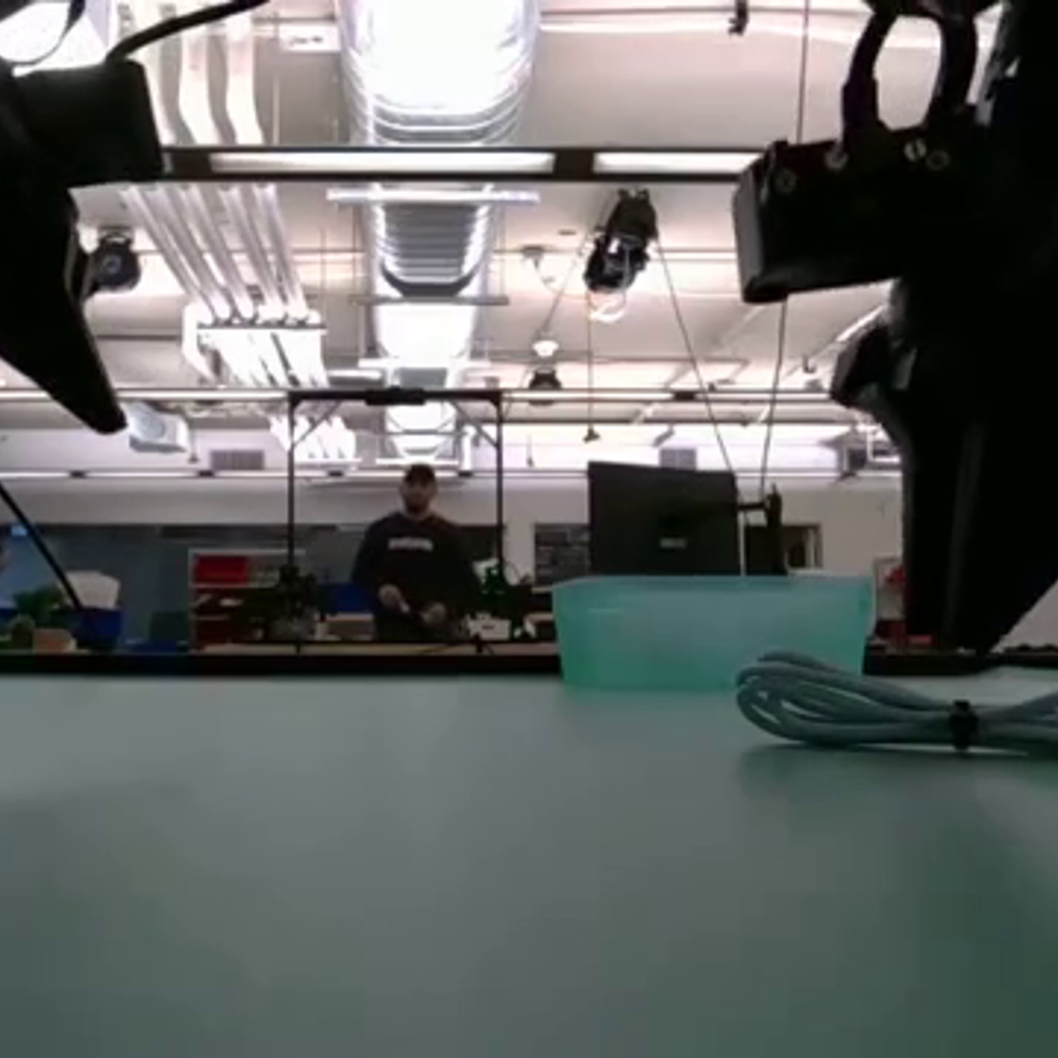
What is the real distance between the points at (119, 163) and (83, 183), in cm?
2.3
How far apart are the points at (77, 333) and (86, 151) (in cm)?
7.3
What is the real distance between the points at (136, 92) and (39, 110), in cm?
3.7
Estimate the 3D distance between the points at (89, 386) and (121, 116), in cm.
10.4
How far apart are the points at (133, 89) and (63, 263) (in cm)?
7.4
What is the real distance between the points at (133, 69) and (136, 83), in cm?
0.6
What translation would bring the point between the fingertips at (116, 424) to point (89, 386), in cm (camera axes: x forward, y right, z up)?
-1.5, -0.6, 1.3
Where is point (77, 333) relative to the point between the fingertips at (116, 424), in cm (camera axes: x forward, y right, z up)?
-2.1, -0.8, 3.3
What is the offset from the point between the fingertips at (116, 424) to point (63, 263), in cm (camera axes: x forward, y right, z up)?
-3.1, -1.0, 5.7
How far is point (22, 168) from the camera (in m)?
0.36
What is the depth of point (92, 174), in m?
0.40
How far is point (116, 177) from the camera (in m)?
0.41
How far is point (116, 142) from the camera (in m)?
0.37
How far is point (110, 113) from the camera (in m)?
0.37
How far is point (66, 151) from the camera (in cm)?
37.2
